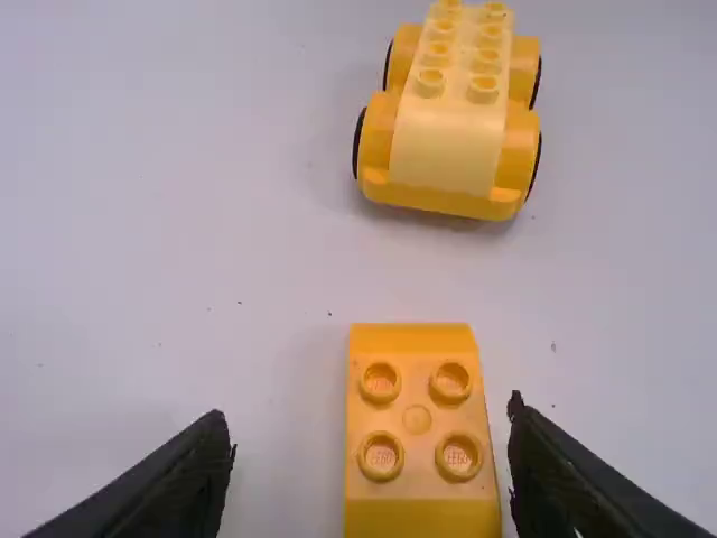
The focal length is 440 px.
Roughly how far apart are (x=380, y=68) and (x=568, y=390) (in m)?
0.166

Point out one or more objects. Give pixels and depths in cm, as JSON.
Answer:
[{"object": "yellow-orange four-stud brick", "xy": [417, 418], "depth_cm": 9.2}]

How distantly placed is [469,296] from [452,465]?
62mm

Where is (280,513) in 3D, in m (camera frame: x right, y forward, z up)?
(-0.021, 0.104, -0.058)

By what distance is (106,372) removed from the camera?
0.408ft

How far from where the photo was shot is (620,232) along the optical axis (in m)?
0.152

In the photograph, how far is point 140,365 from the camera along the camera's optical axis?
0.125 m

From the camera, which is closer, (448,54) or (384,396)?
(384,396)

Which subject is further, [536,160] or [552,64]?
[552,64]

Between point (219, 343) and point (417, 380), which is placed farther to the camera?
point (219, 343)

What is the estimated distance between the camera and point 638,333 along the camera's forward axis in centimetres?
13.0

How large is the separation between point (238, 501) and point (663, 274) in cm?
14.5

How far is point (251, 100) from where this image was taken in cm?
19.7

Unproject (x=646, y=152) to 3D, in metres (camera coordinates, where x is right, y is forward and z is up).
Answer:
(0.113, 0.176, 0.049)

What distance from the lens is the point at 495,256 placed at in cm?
14.7

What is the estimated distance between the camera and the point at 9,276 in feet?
0.470

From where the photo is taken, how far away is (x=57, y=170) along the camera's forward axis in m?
0.171

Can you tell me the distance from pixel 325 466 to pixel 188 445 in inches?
1.76
